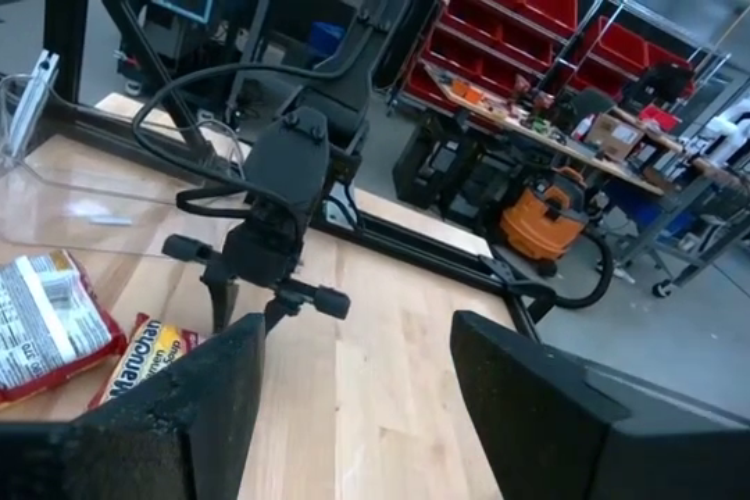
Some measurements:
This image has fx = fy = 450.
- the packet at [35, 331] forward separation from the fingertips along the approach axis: 19.8 cm
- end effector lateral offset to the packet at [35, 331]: 22.1 cm left
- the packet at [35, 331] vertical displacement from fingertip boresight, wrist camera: 11.9 cm down
